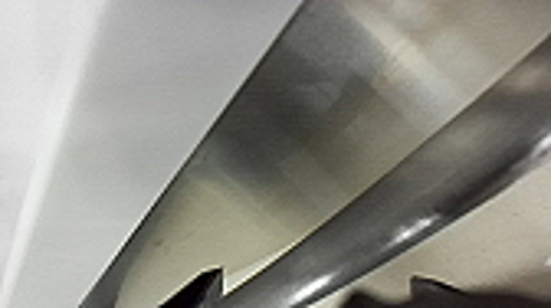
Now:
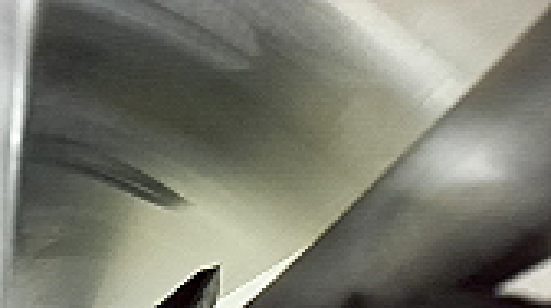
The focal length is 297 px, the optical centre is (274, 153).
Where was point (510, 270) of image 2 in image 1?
on the gripper
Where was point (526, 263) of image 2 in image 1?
on the gripper
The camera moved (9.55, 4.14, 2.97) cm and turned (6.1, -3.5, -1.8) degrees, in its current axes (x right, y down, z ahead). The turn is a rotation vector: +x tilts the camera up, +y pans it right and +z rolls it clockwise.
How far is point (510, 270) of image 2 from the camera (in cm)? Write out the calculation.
In image 1: it moves with the camera, so can't triangulate
Depth ≈ 8.7 cm
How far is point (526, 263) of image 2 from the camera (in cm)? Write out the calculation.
In image 1: it moves with the camera, so can't triangulate
Depth ≈ 8.7 cm
